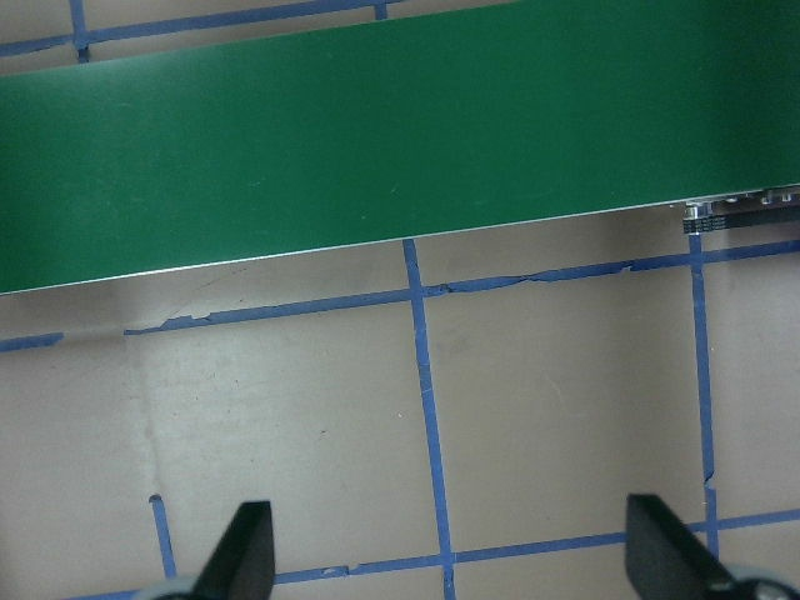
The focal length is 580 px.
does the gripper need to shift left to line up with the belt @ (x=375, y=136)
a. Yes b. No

a.

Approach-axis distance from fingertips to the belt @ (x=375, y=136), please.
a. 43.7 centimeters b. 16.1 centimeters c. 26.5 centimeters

c.

